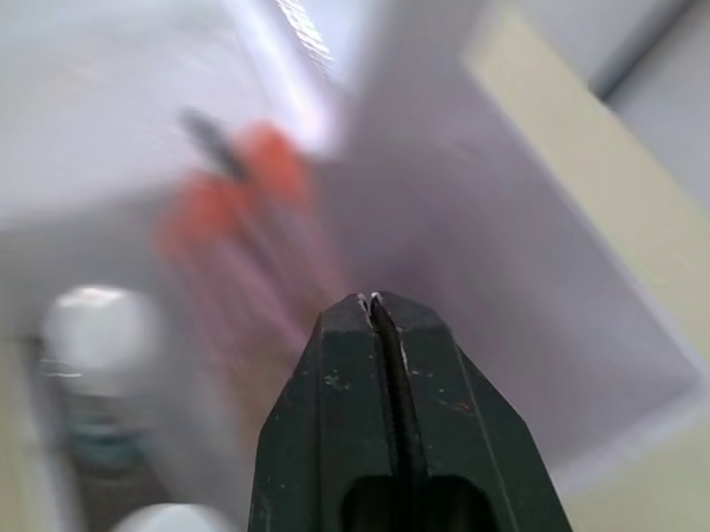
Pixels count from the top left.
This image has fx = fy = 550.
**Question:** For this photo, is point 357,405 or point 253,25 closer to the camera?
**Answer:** Point 357,405.

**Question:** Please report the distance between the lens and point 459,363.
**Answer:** About 0.071 metres.

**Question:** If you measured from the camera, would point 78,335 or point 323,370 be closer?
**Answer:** Point 323,370.

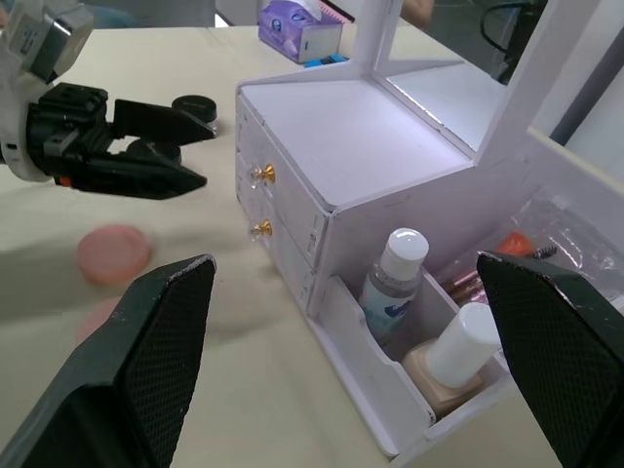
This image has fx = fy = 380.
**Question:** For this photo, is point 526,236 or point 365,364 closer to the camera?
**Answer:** Point 365,364.

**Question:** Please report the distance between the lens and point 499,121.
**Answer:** About 0.228 metres.

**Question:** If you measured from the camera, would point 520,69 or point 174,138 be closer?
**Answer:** Point 520,69.

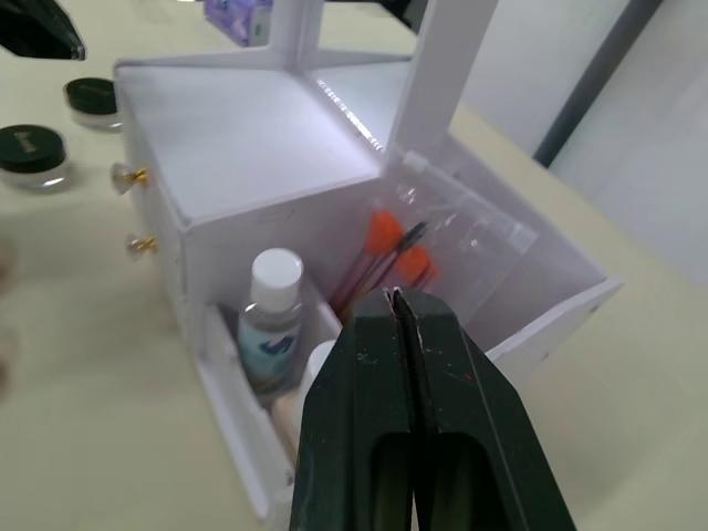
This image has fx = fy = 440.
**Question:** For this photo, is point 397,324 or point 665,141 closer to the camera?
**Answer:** Point 397,324.

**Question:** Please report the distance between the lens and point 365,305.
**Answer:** About 0.079 metres.

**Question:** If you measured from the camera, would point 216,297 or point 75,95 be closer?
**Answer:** Point 216,297.

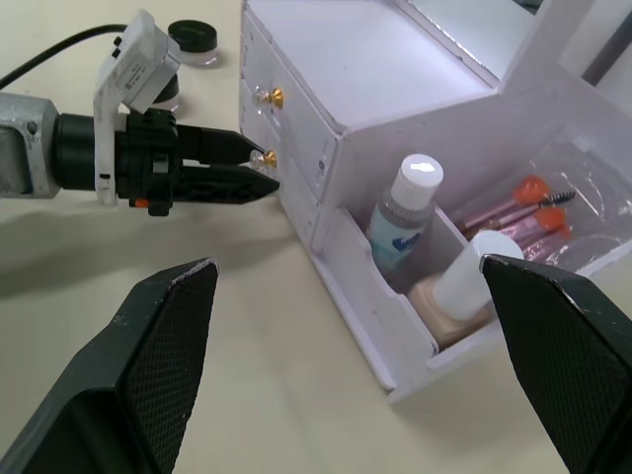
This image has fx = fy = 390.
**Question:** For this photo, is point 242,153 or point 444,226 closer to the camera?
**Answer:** Point 444,226.

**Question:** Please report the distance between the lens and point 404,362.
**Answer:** About 0.219 metres.

